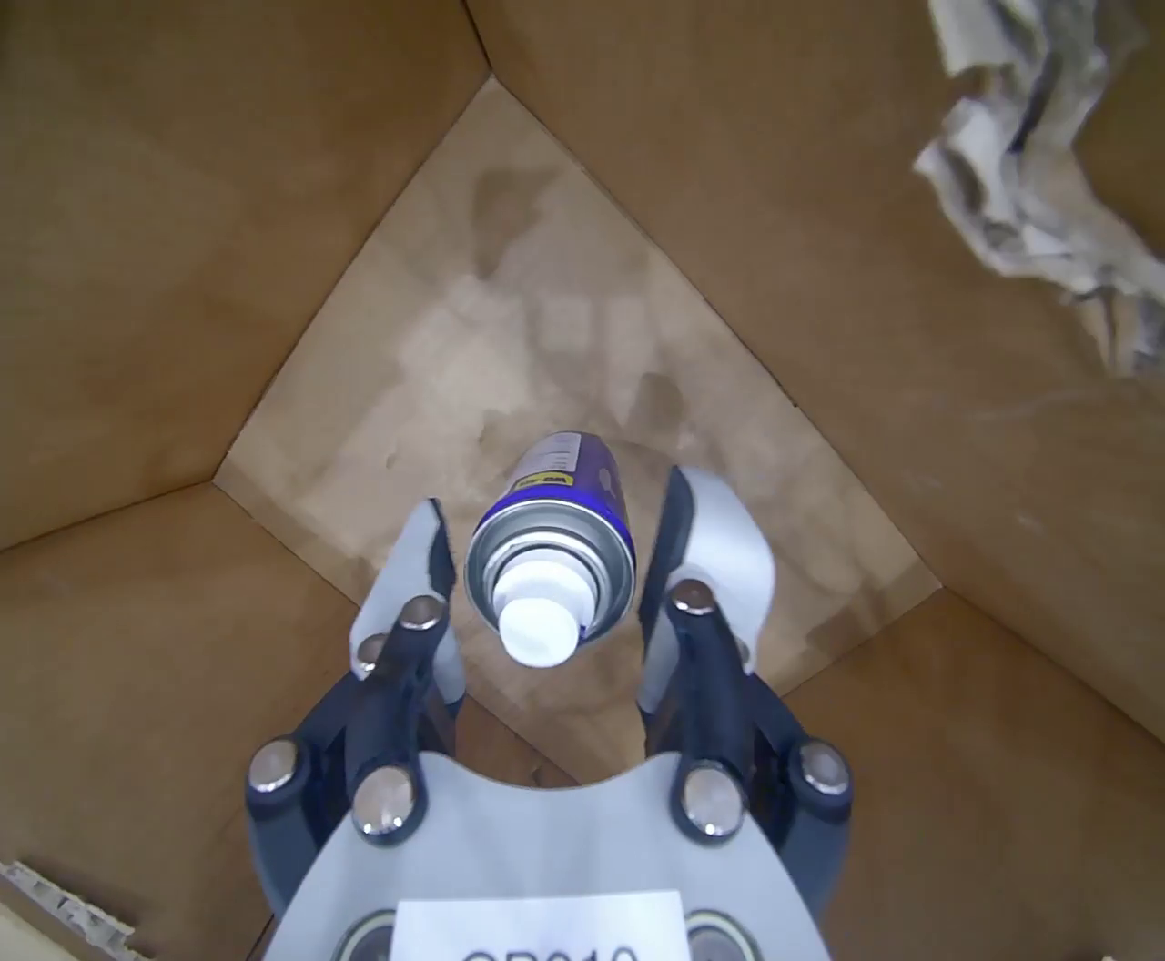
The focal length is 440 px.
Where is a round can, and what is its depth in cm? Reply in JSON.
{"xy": [564, 495], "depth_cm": 10.2}
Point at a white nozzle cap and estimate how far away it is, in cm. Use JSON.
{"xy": [543, 595], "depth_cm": 8.2}
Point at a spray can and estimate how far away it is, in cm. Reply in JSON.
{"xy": [552, 551], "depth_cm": 9.4}
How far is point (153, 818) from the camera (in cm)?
11.6
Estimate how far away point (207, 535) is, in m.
0.19
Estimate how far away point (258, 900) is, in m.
0.12
